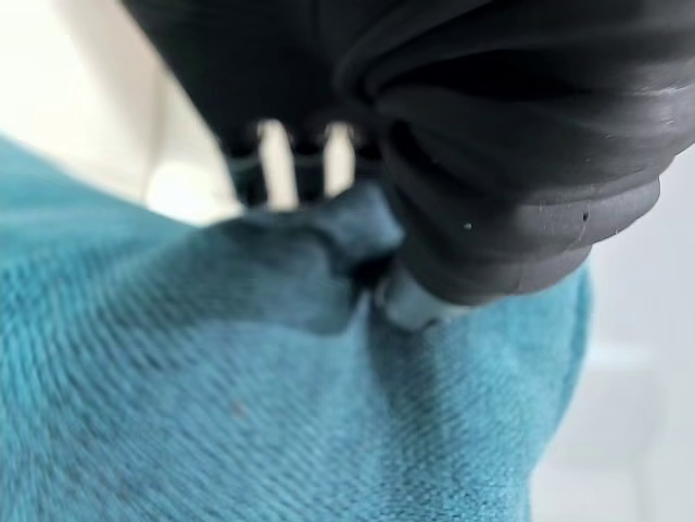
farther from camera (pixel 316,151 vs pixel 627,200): pixel 316,151
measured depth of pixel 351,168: 12.2 cm
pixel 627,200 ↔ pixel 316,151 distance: 8.8 cm
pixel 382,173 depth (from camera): 10.1 cm
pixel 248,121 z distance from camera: 9.8 cm
